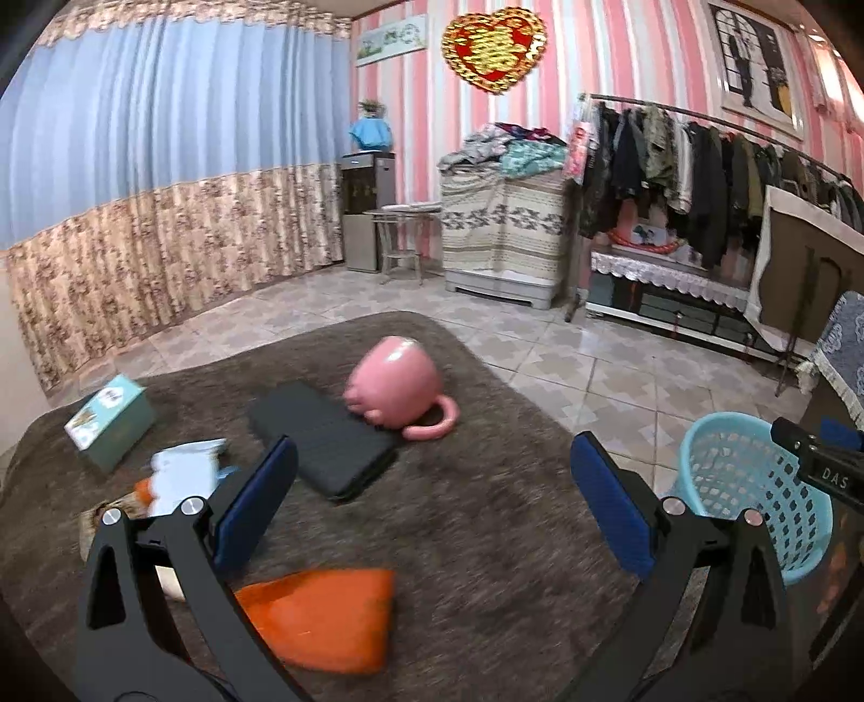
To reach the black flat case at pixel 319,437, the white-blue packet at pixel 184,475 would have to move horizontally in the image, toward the right.
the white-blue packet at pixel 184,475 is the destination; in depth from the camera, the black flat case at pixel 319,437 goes closer
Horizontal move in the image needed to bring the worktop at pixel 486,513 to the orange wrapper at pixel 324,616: left.
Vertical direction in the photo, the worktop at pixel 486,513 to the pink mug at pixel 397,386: up.
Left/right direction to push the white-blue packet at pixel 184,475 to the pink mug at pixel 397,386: right.
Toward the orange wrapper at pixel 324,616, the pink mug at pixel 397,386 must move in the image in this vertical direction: down.
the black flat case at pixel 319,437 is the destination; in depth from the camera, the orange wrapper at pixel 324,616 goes farther
